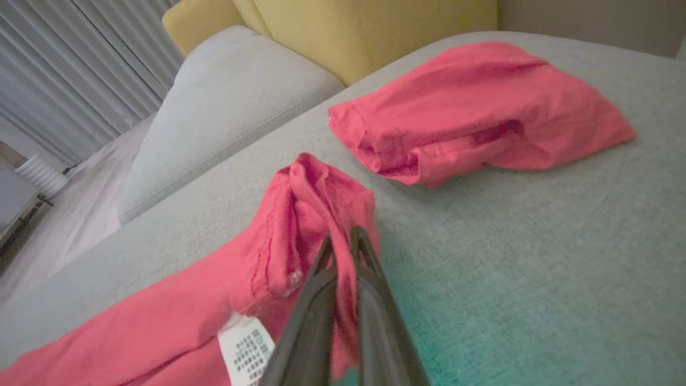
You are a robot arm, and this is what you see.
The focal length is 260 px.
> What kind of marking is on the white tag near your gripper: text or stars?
Text
> distance camera pixel (x=157, y=260)
Round it.
approx. 0.24 metres
> How much distance separates the camera from pixel (x=385, y=20)? Round it.
approx. 0.43 metres
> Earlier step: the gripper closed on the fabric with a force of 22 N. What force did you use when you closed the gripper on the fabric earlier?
I closed the gripper with a force of 22 N.
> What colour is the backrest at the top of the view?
Mustard yellow
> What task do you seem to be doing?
Handling or folding fabric items
> How far is the label seen at (x=244, y=343) from me, looking through this camera? Round it.
approx. 0.11 metres
